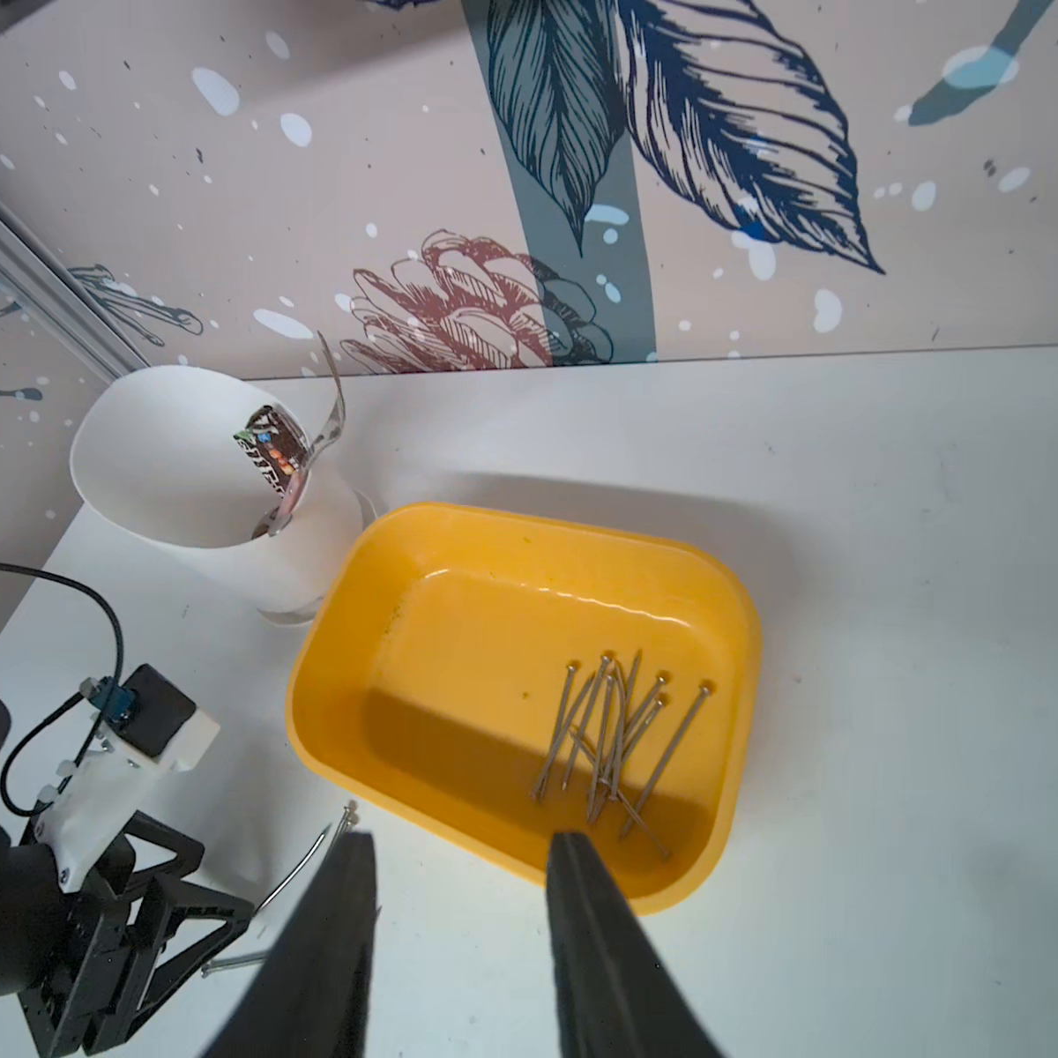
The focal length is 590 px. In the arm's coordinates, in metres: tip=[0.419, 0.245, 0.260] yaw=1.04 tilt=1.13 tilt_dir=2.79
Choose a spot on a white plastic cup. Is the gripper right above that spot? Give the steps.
White plastic cup: pixel (163, 472)
Where the gripper would land: (635, 950)
Error right in the image ≈ -0.252 m
Error up in the image ≈ 0.244 m
Image right, in the arm's axes = (cos(yaw), sin(yaw)) = (cos(1.04), sin(1.04)) = (0.506, 0.862)
Image up, in the arm's axes = (-sin(yaw), cos(yaw)) = (-0.862, 0.506)
Move = error right × image right + error up × image up = -0.252 × (0.506, 0.862) + 0.244 × (-0.862, 0.506) = (-0.338, -0.094) m
New position = tip + move = (0.419, 0.245) + (-0.338, -0.094) = (0.081, 0.151) m
Distance to move = √((-0.338)² + (-0.094)²) = 0.351 m
Lined up (within 0.02 m)? 0.351 ≥ 0.02, so no
